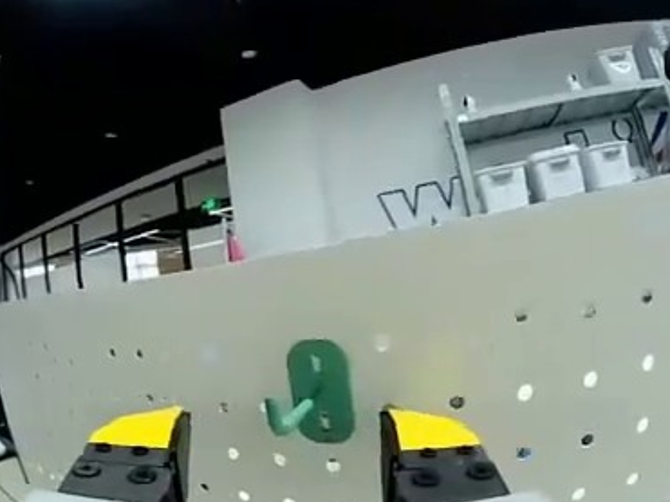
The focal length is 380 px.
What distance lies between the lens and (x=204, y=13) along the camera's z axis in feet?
6.219

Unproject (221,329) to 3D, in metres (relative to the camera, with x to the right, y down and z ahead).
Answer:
(-0.049, 0.035, 0.160)

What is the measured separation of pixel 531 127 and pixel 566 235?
2.510 m

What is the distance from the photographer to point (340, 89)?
277.1cm

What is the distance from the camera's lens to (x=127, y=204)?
4037 millimetres

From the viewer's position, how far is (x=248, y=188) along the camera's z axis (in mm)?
2796

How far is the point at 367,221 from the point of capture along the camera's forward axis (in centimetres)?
269.2

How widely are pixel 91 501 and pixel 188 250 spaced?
4.000 meters

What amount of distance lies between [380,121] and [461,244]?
8.949ft

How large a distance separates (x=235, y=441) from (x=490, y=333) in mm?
121

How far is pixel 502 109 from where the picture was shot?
1.876 m

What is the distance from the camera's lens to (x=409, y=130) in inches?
102.56

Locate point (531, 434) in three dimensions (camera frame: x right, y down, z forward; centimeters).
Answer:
(7.6, 6.8, 11.8)

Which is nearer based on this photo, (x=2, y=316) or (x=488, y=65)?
(x=2, y=316)

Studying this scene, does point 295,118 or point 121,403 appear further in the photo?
point 295,118

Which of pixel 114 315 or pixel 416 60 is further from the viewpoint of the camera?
pixel 416 60

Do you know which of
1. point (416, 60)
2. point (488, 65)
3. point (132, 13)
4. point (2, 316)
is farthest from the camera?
point (416, 60)

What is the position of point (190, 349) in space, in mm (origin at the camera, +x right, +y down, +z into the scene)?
(-67, 47, 167)

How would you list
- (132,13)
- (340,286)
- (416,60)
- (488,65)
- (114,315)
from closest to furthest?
(340,286) < (114,315) < (132,13) < (488,65) < (416,60)

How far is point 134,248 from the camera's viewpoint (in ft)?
13.127

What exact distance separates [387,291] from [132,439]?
0.096 m

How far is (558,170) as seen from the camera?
1712 millimetres

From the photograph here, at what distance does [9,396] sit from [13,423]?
3.4 cm
